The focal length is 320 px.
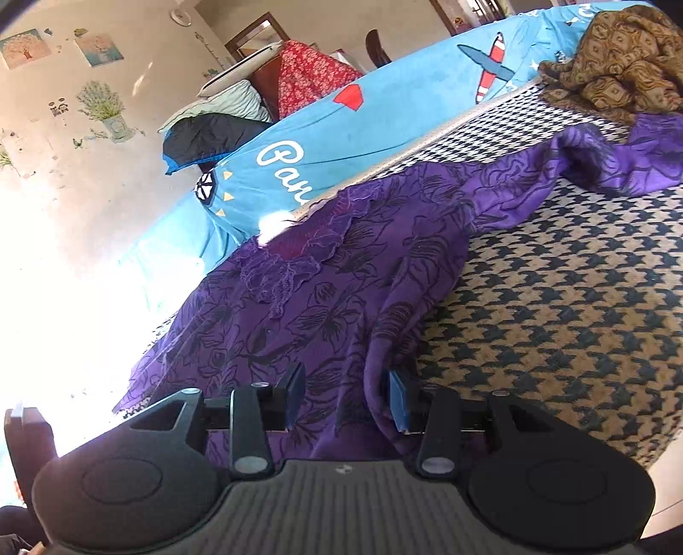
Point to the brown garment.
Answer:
[619,64]

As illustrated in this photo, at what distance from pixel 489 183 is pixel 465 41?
0.471 m

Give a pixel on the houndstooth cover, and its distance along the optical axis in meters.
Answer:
(576, 308), 0.167 meters

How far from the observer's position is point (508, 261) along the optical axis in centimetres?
23.1

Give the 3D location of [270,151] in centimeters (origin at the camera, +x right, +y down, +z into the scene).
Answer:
(-13.7, -27.4, 54.6)

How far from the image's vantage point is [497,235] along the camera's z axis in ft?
0.853

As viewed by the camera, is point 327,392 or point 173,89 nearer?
point 327,392

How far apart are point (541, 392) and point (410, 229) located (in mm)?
220

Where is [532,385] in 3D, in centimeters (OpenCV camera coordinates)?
(11.0, 5.2, 15.6)

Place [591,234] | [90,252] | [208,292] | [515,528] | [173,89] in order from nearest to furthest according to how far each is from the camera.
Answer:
[515,528] → [591,234] → [208,292] → [90,252] → [173,89]

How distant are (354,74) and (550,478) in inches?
56.36

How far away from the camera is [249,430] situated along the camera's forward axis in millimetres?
69

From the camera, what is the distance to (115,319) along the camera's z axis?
25.96 inches

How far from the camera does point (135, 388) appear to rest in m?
0.426

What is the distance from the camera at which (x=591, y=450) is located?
49 millimetres

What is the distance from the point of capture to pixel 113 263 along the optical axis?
1.071 metres

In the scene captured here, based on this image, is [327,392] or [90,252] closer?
[327,392]

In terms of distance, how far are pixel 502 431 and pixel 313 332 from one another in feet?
0.819

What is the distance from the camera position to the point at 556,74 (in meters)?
0.374
